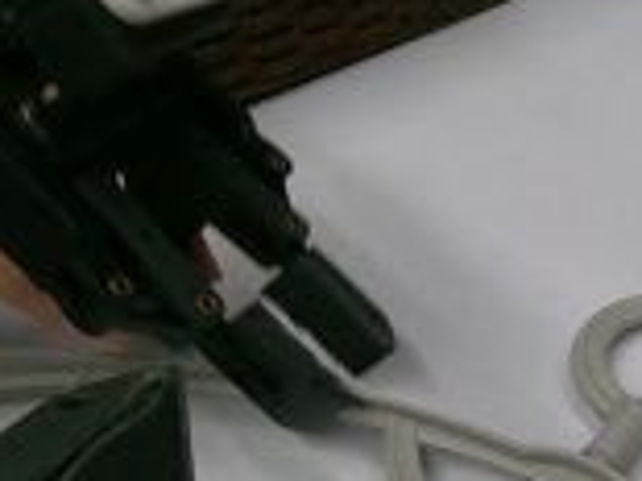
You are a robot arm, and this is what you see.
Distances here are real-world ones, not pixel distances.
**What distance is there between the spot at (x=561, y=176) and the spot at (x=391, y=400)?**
144 mm.

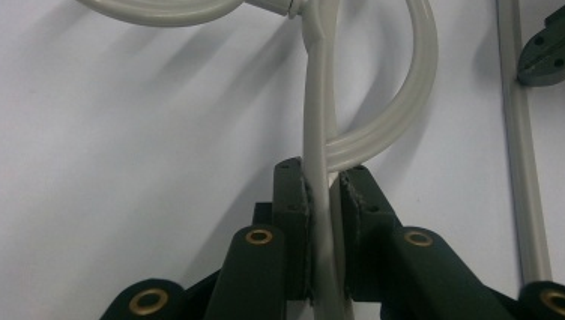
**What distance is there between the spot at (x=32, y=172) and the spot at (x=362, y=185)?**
114 mm.

